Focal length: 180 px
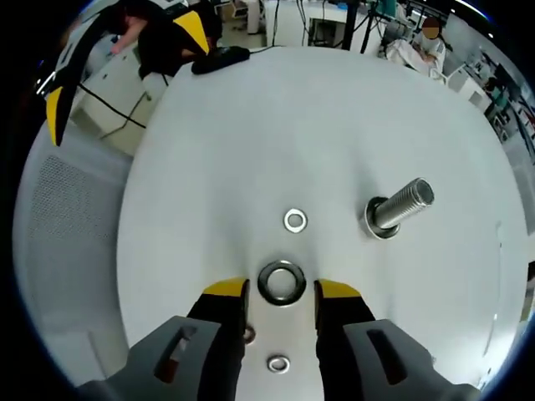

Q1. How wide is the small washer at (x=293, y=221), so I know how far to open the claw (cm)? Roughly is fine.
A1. approximately 2 cm

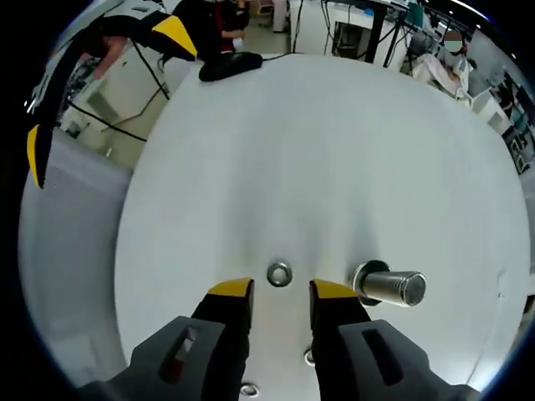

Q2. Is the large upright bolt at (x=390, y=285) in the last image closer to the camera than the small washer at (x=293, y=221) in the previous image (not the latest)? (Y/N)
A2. Y

